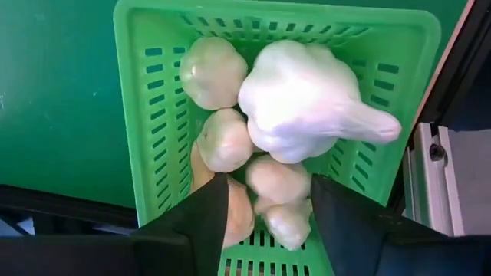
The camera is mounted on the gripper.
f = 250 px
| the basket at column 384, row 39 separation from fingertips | 8cm |
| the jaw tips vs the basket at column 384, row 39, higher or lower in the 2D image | lower |
